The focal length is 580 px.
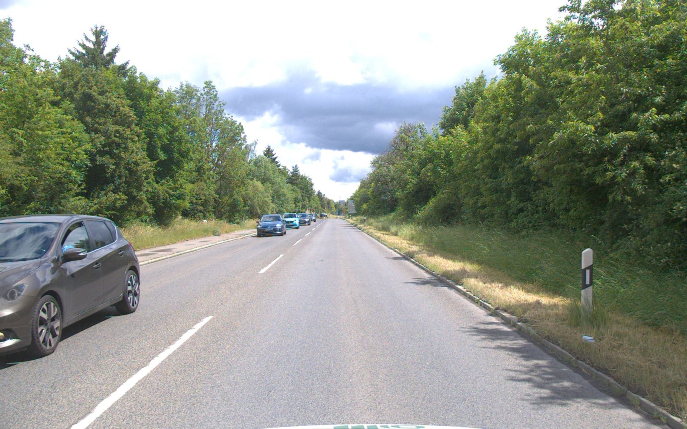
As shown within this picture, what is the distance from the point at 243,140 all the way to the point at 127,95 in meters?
25.9

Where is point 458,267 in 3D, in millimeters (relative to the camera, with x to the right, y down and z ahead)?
(2719, 1356, 14405)

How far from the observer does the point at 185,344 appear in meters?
6.71

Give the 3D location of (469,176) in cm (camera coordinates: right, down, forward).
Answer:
(669, -183, 3213)

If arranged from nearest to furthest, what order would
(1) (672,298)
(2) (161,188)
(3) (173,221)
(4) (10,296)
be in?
(4) (10,296)
(1) (672,298)
(2) (161,188)
(3) (173,221)

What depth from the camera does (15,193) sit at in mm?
24281

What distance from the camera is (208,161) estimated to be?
53148 mm

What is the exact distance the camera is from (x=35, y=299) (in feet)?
21.0

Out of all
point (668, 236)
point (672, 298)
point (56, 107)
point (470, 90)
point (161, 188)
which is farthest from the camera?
point (470, 90)

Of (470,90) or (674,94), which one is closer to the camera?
(674,94)

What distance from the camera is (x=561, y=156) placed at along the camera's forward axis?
43.8 ft

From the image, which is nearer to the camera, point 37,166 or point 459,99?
point 37,166

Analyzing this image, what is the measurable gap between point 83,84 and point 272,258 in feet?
63.9

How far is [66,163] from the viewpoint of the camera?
89.0ft

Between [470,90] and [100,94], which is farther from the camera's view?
[470,90]

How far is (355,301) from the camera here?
9.90m

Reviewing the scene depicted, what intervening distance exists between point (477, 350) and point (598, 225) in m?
10.2

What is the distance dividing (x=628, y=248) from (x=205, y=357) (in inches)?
345

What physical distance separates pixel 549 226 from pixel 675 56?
26.3 feet

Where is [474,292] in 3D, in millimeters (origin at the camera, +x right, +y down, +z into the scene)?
(2336, 1444, 10754)

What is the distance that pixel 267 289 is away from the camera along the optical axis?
1140 centimetres

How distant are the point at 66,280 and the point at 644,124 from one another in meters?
10.3

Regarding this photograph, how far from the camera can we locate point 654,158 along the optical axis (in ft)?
36.1
